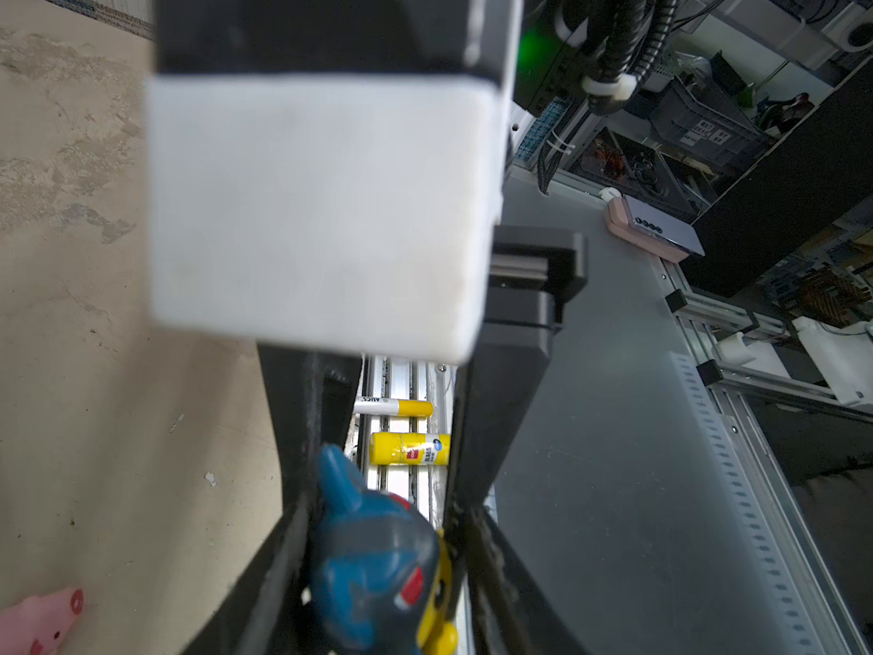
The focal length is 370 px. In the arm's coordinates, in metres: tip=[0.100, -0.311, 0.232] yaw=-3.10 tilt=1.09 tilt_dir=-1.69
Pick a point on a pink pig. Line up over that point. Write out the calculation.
Pink pig: at (27, 629)
Spot straight below the gripper: (387, 528)
Offset right in the picture ≈ -0.139 m
Offset up in the picture ≈ -0.027 m
Picture right, in the arm's axes = (cos(yaw), sin(yaw)) = (cos(-3.10), sin(-3.10)) = (-0.999, -0.042)
Picture up, in the arm's axes = (-sin(yaw), cos(yaw)) = (0.042, -0.999)
Move = offset right × picture right + offset up × picture up = -0.139 × (-0.999, -0.042) + (-0.027) × (0.042, -0.999) = (0.138, 0.033) m
Goal = tip + move = (0.100, -0.311) + (0.138, 0.033) = (0.238, -0.278) m
Distance to move = √(0.138² + 0.033²) = 0.142 m
Already lined up (within 0.02 m)? 0.142 ≥ 0.02, so no
